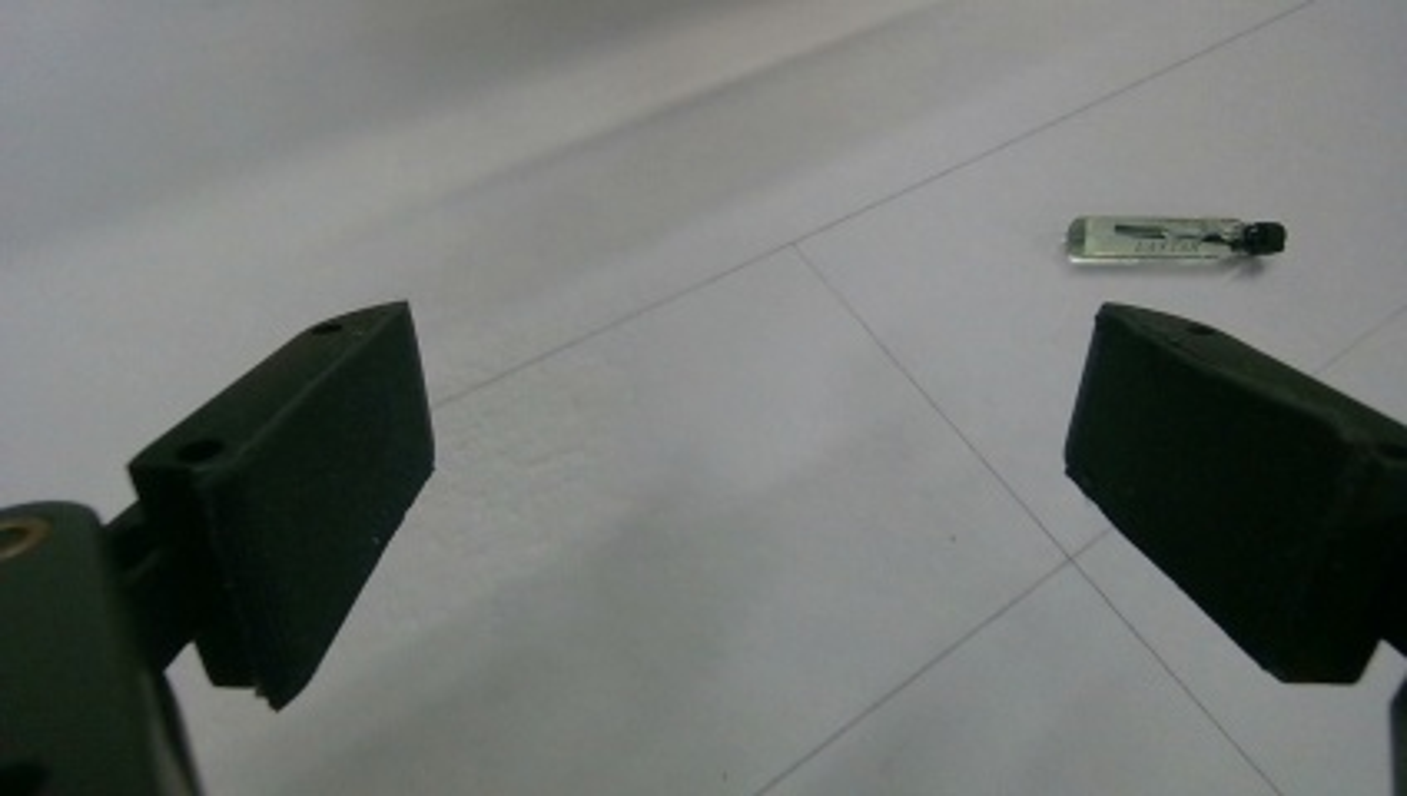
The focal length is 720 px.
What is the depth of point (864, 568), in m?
0.137
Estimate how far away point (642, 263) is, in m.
0.172
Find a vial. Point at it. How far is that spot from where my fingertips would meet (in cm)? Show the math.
Where the fingertips would meet: pixel (735, 367), depth ≈ 10.8 cm
Vial: pixel (1173, 240), depth ≈ 17.5 cm
Ahead = object depth − fingertip depth = 17.5 − 10.8 = 6.7 cm
Right of the fingertips ≈ 11.0 cm
Down from the fingertips ≈ -3.4 cm
Straight-line distance = √(ahead² + right² + down²) = √(6.7² + 11.0² + (-3.4)²) = 13.3 cm
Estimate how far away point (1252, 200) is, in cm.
19.3
